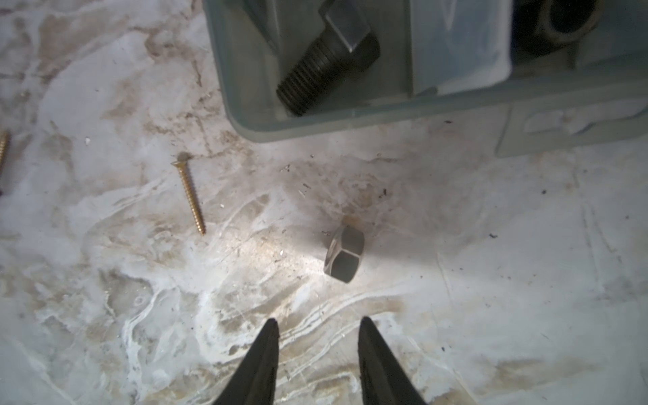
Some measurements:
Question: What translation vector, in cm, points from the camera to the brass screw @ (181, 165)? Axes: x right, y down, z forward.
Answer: (-7.1, -1.7, 11.7)

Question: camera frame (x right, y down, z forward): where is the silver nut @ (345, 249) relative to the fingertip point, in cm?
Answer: (1.2, -3.1, 0.6)

